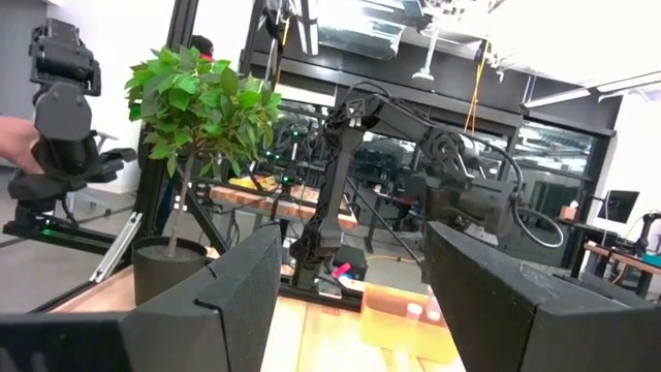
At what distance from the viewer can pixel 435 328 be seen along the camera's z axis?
0.579m

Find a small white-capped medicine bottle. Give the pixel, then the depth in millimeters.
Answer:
(415,308), 642 millimeters

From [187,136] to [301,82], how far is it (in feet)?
14.596

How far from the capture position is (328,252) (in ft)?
2.326

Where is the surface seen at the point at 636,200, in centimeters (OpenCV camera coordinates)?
(308.1, 18.6, 330.9)

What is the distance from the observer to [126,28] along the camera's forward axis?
3.567 metres

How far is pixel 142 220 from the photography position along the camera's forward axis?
69.2 centimetres

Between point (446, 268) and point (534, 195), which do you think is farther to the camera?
point (534, 195)

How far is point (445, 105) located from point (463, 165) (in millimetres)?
4572

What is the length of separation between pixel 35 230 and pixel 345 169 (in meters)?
0.673

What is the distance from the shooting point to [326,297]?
0.715 m

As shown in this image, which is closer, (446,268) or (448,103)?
(446,268)

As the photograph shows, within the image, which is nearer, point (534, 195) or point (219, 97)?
point (219, 97)

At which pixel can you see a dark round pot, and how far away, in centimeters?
(165,275), 52.7 centimeters

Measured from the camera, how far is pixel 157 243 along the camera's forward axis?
0.599 metres

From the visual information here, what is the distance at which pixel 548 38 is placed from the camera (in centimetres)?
365.4

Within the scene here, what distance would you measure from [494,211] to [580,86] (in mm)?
5292

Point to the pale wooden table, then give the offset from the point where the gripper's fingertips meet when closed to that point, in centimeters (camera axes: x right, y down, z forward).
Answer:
(309, 336), offset (-4.3, 24.9, 47.2)

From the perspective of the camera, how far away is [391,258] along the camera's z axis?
161.03 inches

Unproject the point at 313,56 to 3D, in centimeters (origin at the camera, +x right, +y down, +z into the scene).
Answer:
(-20.3, -174.9, 464.5)
